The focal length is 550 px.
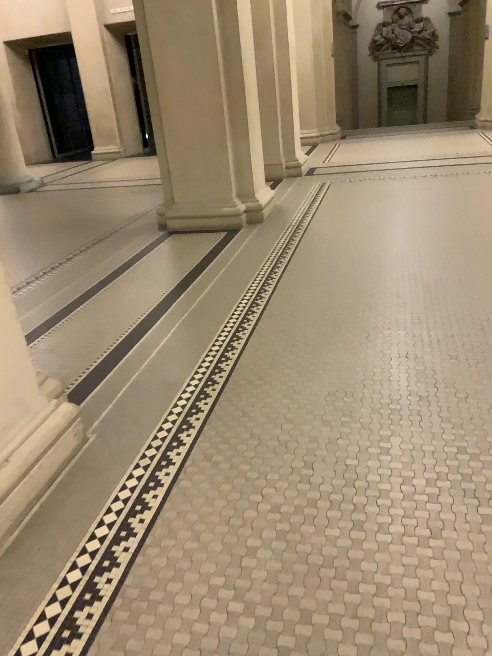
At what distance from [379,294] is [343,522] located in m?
1.98

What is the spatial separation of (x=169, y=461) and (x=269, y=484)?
1.41 ft

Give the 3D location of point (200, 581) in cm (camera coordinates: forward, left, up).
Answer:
(162, 13, -77)

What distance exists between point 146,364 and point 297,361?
82 cm

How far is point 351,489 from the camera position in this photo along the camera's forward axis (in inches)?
75.4

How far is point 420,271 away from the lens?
379 cm

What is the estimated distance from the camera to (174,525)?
6.04 ft

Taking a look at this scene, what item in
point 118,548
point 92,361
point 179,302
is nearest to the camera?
point 118,548

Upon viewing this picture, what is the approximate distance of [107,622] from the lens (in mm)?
1526

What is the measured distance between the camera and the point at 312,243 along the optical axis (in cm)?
466

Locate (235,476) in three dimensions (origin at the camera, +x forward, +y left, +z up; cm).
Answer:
(204, 3, -58)

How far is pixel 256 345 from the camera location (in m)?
3.02

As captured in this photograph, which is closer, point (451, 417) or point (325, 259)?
point (451, 417)

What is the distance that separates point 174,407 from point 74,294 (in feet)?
6.42

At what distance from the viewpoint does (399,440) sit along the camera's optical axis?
2129 millimetres

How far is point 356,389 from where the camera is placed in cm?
250

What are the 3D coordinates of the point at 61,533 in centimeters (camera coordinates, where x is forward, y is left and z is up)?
(186, 63, -72)

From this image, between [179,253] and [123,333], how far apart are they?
1.67 metres

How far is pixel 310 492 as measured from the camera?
1923 mm

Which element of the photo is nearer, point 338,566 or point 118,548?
point 338,566

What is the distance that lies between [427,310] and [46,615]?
249 cm

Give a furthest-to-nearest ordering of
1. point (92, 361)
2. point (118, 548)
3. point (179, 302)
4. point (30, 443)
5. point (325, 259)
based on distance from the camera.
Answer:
point (325, 259), point (179, 302), point (92, 361), point (30, 443), point (118, 548)
